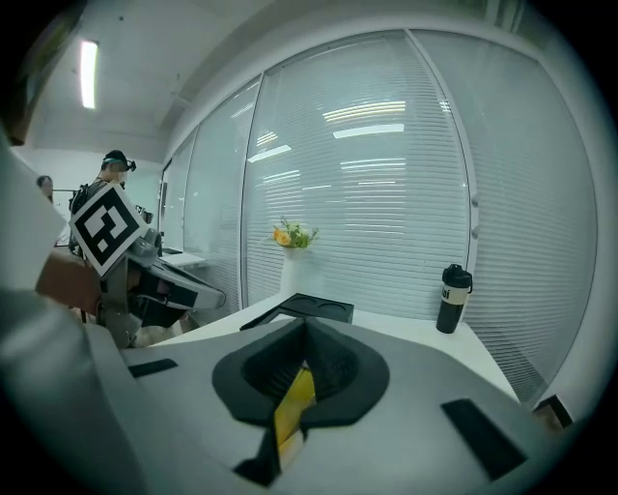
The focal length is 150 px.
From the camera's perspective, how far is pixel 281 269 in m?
0.72

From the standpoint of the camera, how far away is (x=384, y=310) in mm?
493

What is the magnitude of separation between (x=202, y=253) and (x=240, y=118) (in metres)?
1.16

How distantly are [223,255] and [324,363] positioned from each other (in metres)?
1.06

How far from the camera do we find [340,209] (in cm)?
56.6

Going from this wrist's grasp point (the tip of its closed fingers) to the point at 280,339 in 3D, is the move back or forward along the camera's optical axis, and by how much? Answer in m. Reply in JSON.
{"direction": "back", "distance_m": 0.031}

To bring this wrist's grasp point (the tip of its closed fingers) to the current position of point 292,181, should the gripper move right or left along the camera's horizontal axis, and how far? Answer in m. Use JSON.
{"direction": "left", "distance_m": 0.074}

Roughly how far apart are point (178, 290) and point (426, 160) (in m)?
0.72

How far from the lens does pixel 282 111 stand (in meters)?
0.68

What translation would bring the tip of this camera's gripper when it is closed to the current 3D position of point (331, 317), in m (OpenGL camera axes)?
(0.064, -0.131, -0.235)

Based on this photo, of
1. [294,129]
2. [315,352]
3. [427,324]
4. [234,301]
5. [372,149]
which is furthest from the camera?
[234,301]

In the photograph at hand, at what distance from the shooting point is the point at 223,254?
3.092 feet

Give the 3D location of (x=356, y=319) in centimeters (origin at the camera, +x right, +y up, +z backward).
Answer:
(16.6, -26.1, -46.1)

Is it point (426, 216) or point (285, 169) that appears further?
point (285, 169)

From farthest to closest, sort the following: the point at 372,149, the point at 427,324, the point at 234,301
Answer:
the point at 234,301, the point at 372,149, the point at 427,324

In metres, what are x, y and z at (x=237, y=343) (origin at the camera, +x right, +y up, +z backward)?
(-0.038, -0.053, -0.064)

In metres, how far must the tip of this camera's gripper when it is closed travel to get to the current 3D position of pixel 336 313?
0.30

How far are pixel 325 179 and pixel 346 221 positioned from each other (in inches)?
8.04

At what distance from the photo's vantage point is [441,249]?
0.40m

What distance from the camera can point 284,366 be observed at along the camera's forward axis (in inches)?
2.90

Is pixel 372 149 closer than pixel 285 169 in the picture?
Yes

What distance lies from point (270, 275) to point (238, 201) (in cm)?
48.0

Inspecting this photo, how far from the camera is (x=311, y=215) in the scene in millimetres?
626

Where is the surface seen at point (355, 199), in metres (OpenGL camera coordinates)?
(0.181, 0.173, -0.536)

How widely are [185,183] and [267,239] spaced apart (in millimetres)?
1501

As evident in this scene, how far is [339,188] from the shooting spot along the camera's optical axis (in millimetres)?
563

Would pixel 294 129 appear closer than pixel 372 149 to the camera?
No
